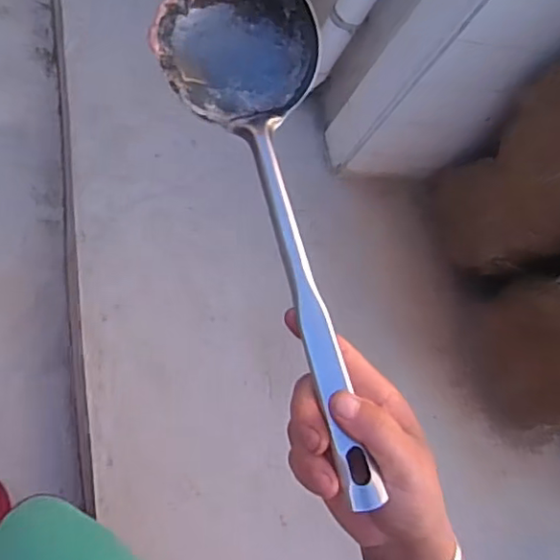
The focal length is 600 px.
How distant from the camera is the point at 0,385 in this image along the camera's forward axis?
48.10 inches

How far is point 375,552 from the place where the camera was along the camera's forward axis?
0.374m

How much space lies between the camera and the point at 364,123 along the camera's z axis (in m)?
1.414

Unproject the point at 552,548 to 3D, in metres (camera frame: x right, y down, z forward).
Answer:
(0.655, 0.636, 1.499)

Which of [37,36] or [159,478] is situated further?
[37,36]

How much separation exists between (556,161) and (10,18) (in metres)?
1.422

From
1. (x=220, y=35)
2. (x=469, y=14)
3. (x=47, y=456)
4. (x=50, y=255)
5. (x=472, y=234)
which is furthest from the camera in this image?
(x=472, y=234)

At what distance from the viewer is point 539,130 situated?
4.248 feet

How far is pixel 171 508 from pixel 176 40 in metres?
0.962

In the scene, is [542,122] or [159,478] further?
[542,122]

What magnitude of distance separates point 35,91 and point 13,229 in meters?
0.399

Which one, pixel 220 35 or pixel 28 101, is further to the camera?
pixel 28 101

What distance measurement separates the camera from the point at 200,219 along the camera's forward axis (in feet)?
4.382

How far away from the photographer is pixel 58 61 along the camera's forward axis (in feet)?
5.001

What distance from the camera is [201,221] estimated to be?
4.379 ft

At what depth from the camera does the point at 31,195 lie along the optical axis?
138.8 cm

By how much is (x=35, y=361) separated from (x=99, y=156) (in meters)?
0.465

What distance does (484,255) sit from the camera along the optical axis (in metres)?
1.502

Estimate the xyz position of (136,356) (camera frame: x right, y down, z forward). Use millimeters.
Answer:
(-276, 142, 1177)

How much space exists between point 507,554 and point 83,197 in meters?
1.312

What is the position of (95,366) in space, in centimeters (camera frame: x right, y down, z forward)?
(-35.1, 16.0, 116.6)

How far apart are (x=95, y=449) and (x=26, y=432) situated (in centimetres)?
18.2

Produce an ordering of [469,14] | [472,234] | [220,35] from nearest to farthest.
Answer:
[220,35]
[469,14]
[472,234]
